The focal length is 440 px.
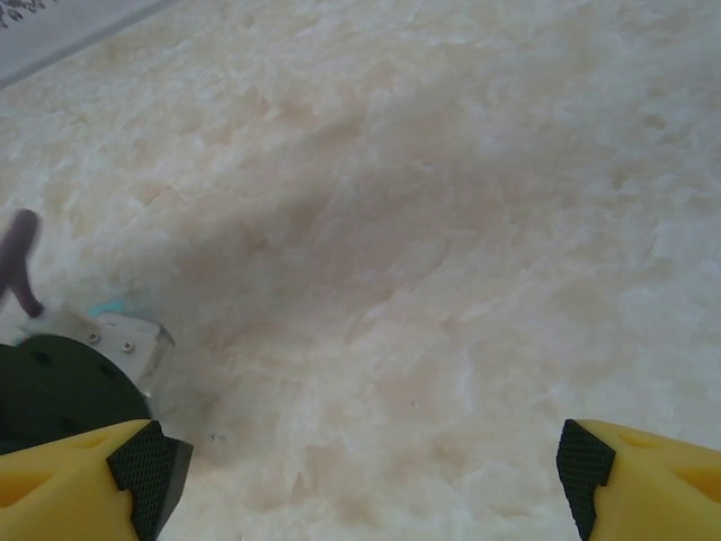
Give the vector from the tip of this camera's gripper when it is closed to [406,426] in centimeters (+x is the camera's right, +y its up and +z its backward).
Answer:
(2.9, -6.3, -19.6)

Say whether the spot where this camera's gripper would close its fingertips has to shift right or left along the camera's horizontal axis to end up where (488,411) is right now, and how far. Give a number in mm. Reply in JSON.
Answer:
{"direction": "right", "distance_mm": 79}

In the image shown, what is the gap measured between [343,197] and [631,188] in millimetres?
205

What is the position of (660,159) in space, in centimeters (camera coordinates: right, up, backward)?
(19.8, 7.7, -29.0)

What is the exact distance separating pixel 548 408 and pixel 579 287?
0.079m

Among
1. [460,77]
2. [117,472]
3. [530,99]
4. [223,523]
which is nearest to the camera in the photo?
[117,472]

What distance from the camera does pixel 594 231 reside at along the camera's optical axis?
289mm

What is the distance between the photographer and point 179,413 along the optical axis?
34.4 centimetres

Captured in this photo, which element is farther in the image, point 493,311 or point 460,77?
point 460,77

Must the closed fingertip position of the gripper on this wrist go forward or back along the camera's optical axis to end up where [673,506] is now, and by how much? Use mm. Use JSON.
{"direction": "back", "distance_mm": 32}

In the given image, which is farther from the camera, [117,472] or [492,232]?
[492,232]

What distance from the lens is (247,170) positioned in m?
0.398

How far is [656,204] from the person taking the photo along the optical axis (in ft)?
0.926

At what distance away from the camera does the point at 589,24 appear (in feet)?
1.103

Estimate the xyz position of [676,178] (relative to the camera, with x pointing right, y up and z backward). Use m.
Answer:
(0.204, 0.063, -0.283)

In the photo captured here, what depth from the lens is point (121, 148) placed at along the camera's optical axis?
1.516ft

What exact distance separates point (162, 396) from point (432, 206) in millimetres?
260

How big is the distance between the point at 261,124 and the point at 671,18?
1.093ft

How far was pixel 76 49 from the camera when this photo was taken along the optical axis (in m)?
0.548

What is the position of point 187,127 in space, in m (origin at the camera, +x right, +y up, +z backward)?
(-0.173, 0.147, -0.439)

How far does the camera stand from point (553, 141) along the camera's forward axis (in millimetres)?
317

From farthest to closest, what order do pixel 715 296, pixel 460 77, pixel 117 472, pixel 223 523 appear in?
pixel 460 77 > pixel 223 523 > pixel 715 296 > pixel 117 472

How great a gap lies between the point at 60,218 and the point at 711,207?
0.565 metres

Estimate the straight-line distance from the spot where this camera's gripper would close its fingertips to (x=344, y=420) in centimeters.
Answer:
21.9

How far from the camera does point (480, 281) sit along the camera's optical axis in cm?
30.2

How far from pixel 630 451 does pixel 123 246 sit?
1.449 feet

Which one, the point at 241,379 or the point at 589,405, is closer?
the point at 589,405
